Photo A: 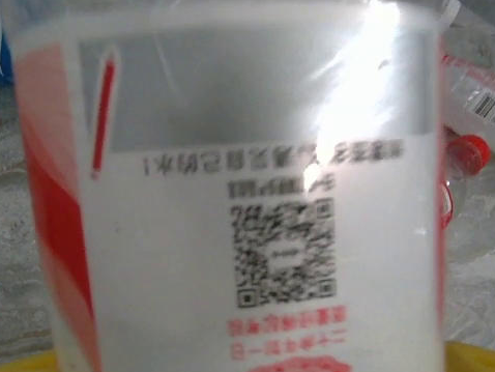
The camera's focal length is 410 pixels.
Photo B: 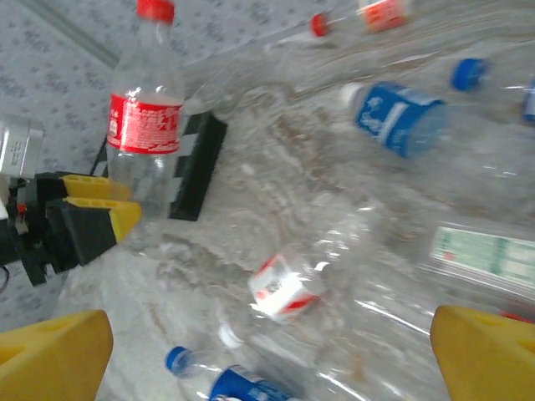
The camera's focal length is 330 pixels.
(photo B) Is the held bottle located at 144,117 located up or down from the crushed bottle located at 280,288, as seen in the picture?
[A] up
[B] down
A

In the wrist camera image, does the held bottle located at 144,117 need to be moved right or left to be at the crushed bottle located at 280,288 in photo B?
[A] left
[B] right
B

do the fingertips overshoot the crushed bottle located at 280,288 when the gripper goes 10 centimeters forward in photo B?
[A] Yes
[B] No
B

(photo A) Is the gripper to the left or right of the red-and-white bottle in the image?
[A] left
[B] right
A

